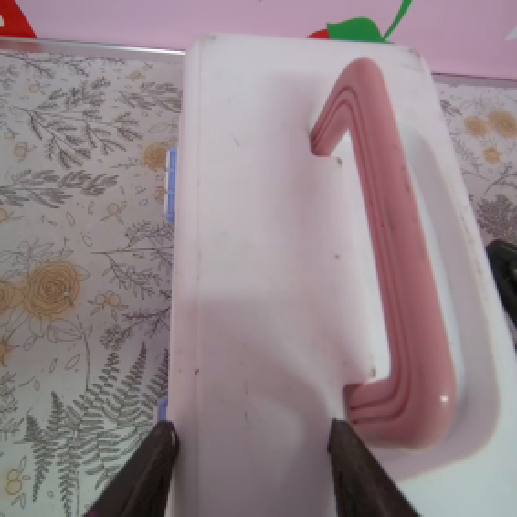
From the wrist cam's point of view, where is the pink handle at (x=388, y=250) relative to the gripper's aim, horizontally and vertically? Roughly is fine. Right 4 cm and up 6 cm
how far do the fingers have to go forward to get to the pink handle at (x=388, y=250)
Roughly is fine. 1 cm
